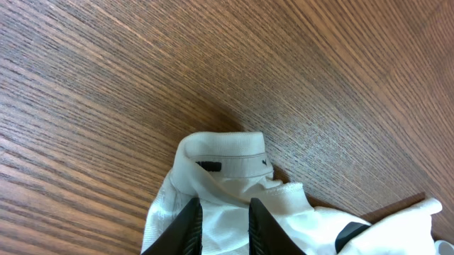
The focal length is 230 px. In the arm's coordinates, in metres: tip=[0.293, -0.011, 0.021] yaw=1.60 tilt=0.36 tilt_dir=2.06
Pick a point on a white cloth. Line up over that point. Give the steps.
White cloth: pixel (225, 188)
Going straight down, the gripper lands at: (214, 188)
Offset right in the picture ~ 0.008 m
Offset up in the picture ~ -0.005 m
Picture right, in the arm's axes = (cos(yaw), sin(yaw)) = (cos(1.60), sin(1.60)) = (-0.029, 1.000)
Picture up, in the arm's axes = (-sin(yaw), cos(yaw)) = (-1.000, -0.029)
Move = offset right * picture right + offset up * picture up = 0.008 * (-0.029, 1.000) + (-0.005) * (-1.000, -0.029) = (0.005, 0.008) m
New position = tip + move = (0.293, -0.011) + (0.005, 0.008) = (0.298, -0.003) m
Distance to move = sqrt(0.005**2 + 0.008**2) = 0.009 m
Lined up to begin with (within 0.02 m)? 0.009 < 0.02, so yes
